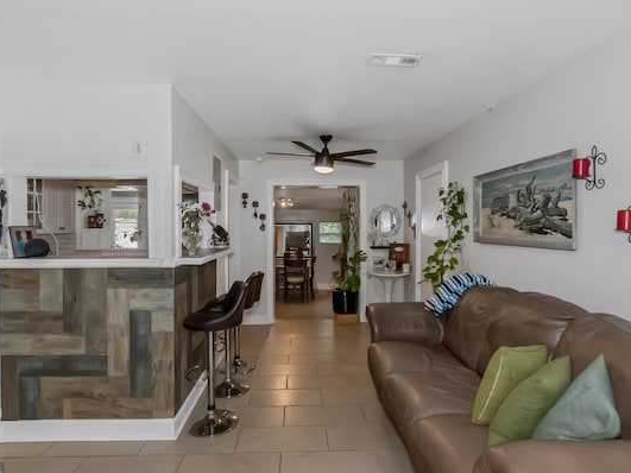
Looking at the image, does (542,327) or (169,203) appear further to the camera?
(169,203)

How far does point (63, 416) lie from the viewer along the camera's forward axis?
263cm

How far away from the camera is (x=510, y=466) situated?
3.60 ft

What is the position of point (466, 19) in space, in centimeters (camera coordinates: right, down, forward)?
(73, -105, 190)

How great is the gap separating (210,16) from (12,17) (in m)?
0.97

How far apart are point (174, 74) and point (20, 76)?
1.05 meters

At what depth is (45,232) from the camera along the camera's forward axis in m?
3.05

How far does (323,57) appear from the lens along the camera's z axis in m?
2.31

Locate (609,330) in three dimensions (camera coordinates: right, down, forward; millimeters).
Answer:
(1301, 419, 1756)

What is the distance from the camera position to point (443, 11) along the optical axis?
182cm

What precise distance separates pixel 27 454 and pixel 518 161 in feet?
12.8

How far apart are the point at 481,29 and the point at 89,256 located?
2792mm

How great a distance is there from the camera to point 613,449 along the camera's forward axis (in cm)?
114

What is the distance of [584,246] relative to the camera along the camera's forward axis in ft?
7.59

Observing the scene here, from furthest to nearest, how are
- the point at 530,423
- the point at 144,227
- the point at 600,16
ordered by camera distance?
1. the point at 144,227
2. the point at 600,16
3. the point at 530,423

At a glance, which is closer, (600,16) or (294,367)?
(600,16)

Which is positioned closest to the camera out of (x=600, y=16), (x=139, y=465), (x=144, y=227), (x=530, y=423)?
(x=530, y=423)

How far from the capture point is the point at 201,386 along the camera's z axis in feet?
11.1

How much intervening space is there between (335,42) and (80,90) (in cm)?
182

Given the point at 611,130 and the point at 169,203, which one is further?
the point at 169,203

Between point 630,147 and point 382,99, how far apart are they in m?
1.65

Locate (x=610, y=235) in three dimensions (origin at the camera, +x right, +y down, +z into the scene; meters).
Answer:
(1.58, 0.00, 2.12)

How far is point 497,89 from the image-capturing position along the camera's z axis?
2888 mm
